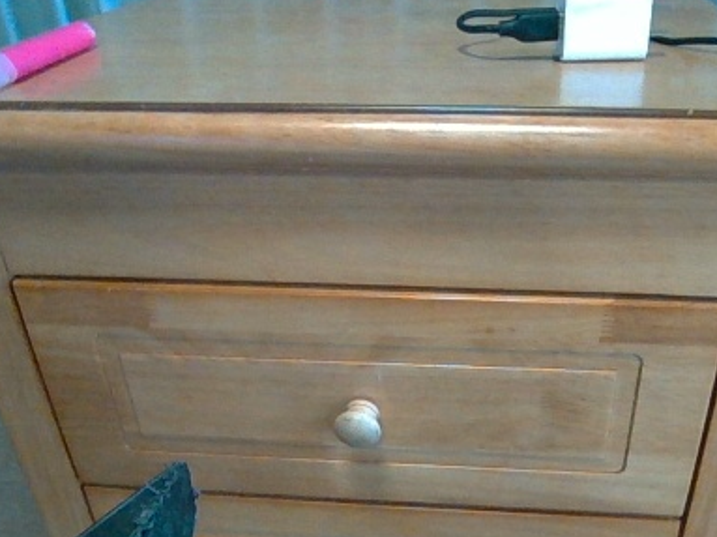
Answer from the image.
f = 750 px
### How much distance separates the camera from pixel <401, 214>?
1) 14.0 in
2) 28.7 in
1

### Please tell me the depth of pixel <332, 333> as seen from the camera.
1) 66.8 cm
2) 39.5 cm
2

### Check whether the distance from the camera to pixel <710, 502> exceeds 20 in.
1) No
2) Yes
1

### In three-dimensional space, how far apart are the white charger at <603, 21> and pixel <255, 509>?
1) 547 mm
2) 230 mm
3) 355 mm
3

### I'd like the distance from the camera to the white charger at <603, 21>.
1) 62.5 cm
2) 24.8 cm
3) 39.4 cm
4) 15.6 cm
3

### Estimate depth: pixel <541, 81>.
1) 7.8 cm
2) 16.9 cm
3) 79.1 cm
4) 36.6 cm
4

